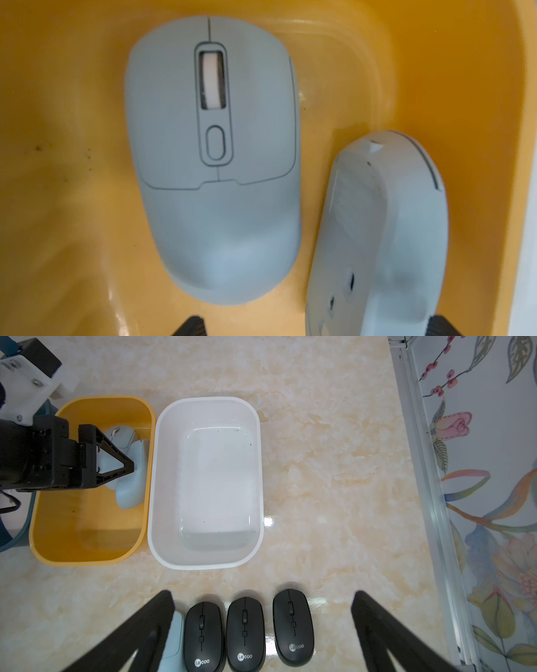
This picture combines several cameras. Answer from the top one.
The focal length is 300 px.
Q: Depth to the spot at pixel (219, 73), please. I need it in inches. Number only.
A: 3.8
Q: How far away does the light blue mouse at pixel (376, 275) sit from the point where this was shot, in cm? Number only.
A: 9.1
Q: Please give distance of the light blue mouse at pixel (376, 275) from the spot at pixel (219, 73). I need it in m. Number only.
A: 0.078
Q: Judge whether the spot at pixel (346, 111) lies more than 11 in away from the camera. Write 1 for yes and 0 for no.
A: 0
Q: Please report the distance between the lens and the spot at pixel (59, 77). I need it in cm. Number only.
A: 12.1
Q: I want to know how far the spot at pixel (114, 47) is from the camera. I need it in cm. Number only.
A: 12.2
